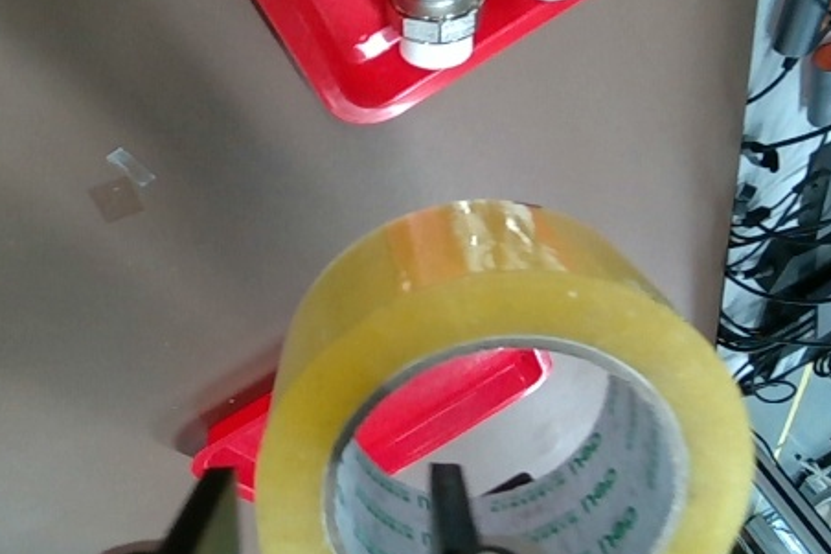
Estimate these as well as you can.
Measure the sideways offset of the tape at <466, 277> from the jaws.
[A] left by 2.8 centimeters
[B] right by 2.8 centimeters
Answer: [B] right by 2.8 centimeters
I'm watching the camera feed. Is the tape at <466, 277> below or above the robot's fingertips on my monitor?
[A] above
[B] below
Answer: [A] above
